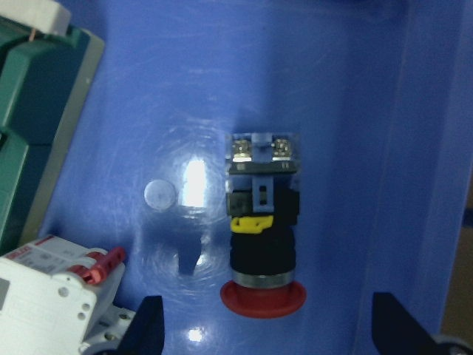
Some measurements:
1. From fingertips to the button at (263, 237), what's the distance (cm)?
3.9cm
